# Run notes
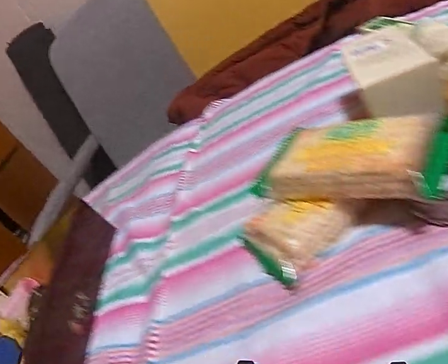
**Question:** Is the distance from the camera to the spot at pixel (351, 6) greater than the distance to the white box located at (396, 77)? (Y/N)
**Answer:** Y

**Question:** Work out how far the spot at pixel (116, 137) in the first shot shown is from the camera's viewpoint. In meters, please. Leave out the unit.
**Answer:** 1.150

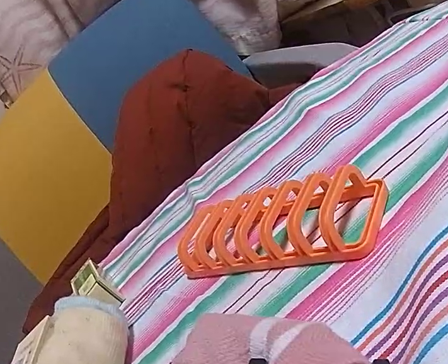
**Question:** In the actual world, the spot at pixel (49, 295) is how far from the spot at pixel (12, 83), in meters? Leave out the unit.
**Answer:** 0.633

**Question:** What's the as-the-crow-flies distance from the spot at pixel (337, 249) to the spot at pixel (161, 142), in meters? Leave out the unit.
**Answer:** 0.314

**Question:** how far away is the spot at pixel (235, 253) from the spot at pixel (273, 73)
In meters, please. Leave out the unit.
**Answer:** 0.582

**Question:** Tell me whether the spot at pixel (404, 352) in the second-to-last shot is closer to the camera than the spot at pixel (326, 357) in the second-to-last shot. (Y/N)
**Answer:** Y

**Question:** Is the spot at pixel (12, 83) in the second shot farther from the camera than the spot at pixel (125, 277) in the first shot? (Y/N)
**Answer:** Y

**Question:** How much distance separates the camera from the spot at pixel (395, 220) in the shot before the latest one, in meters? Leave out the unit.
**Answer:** 0.184

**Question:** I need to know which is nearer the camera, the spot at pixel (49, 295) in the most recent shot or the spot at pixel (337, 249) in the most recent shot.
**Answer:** spot at pixel (337, 249) in the most recent shot

